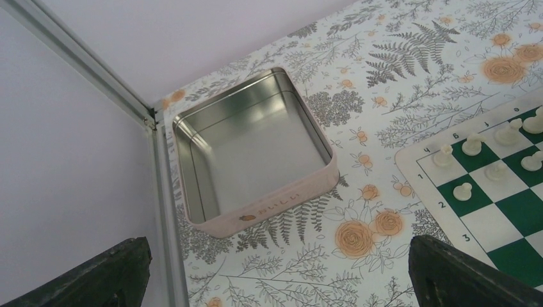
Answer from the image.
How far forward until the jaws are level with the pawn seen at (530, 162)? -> 18.3 centimetres
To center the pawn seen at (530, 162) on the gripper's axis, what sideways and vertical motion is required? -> 26.1 centimetres right, then 5.7 centimetres down
